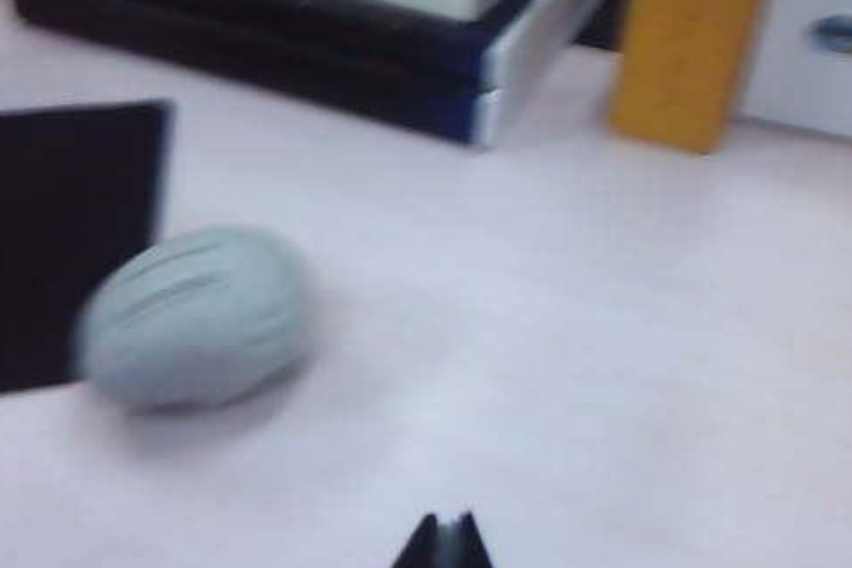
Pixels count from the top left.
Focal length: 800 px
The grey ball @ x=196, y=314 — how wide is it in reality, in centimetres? 7.2 cm
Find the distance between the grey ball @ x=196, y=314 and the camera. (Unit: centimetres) 24.6 cm
